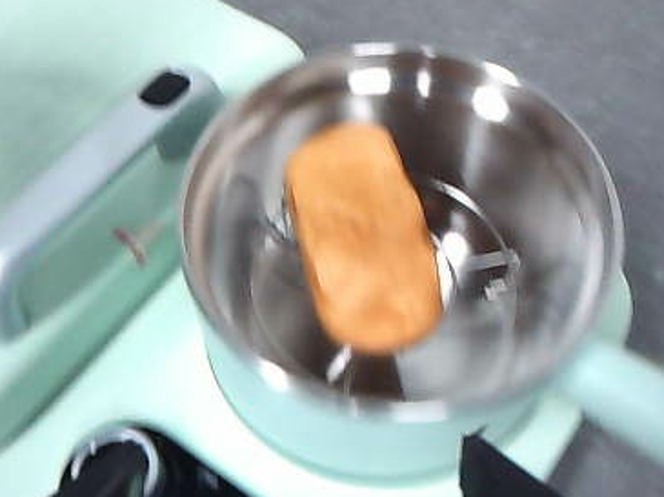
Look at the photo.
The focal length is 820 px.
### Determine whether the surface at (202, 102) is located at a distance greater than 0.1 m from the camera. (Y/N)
Y

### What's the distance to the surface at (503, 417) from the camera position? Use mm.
Roughly 282 mm.

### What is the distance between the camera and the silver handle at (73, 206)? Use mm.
About 308 mm.

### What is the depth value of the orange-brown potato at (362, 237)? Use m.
Depth: 0.289 m.

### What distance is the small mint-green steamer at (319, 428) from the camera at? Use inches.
Looks like 10.9 in.

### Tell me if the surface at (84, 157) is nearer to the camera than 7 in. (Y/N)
N

